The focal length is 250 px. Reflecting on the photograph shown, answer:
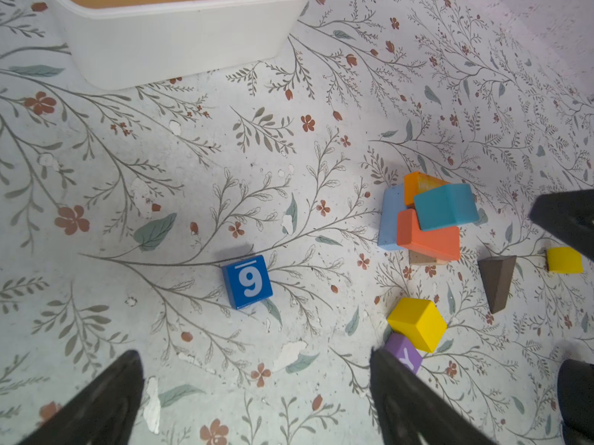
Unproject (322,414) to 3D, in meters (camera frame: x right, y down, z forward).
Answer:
(0.018, 0.144, 0.209)

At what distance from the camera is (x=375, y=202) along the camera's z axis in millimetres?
278

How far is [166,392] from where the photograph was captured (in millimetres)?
156

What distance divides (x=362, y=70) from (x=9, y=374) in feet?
1.256

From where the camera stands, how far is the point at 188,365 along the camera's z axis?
0.165 m

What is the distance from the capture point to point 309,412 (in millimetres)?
204

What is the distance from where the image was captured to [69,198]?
14.3 cm

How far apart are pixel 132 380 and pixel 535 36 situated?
804 millimetres

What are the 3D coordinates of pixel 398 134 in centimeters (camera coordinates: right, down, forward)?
(11.4, -9.7, 31.5)

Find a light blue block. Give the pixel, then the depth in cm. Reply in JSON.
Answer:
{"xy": [390, 221], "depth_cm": 26.7}

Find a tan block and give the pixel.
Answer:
[423, 259]

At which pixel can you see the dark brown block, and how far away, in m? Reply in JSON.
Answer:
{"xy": [497, 281], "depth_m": 0.331}

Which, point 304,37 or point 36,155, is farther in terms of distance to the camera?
point 304,37

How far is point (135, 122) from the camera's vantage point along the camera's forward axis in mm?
171

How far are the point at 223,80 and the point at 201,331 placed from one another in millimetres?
193

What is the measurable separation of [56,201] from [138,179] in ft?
0.163

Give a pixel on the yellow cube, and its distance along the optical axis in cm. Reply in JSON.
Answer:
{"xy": [418, 323], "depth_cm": 23.6}

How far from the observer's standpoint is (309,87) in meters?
0.260

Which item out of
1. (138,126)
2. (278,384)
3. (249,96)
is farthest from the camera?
(249,96)

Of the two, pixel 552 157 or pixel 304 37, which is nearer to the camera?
pixel 304 37

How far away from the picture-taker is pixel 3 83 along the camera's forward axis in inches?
5.27
